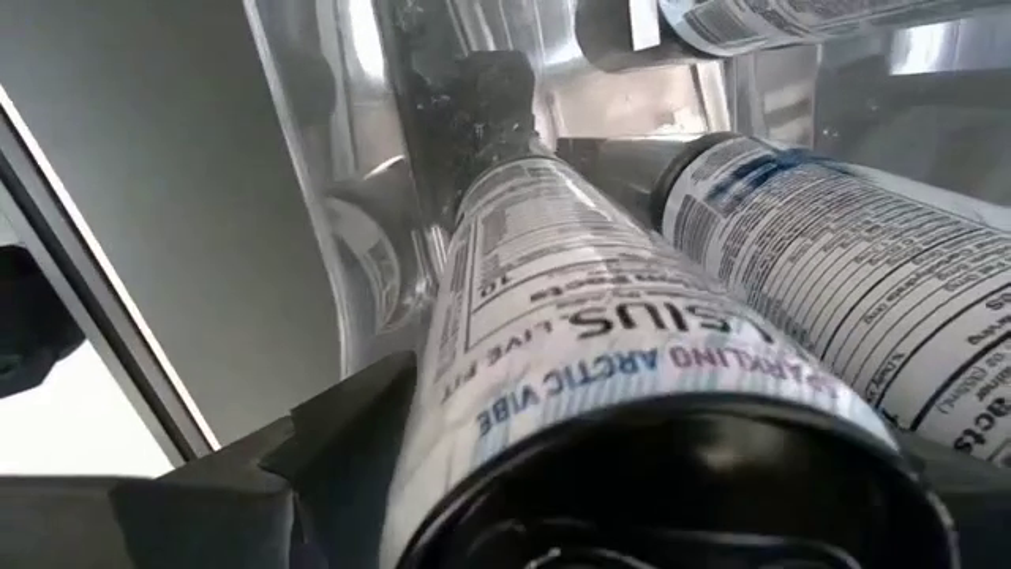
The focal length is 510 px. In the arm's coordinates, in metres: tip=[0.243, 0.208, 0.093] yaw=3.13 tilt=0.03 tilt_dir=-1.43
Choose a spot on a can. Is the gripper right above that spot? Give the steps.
Can: at (637, 437)
Where the gripper would land: (543, 255)
Offset right in the picture ≈ 0.001 m
Offset up in the picture ≈ 0.024 m (as if seen from straight overhead; perspective puts the point's pixel below the landing spot)
Picture right, in the arm's axes = (cos(yaw), sin(yaw)) = (cos(3.13), sin(3.13)) = (-1.000, 0.012)
Picture up, in the arm's axes = (-sin(yaw), cos(yaw)) = (-0.012, -1.000)
Move = offset right × picture right + offset up × picture up = 0.001 × (-1.000, 0.012) + 0.024 × (-0.012, -1.000) = (-0.001, -0.024) m
Goal = tip + move = (0.243, 0.208) + (-0.001, -0.024) = (0.242, 0.184) m
Length of the move = √((-0.001)² + (-0.024)²) = 0.024 m
Lined up (within 0.02 m)? 0.024 ≥ 0.02, so no
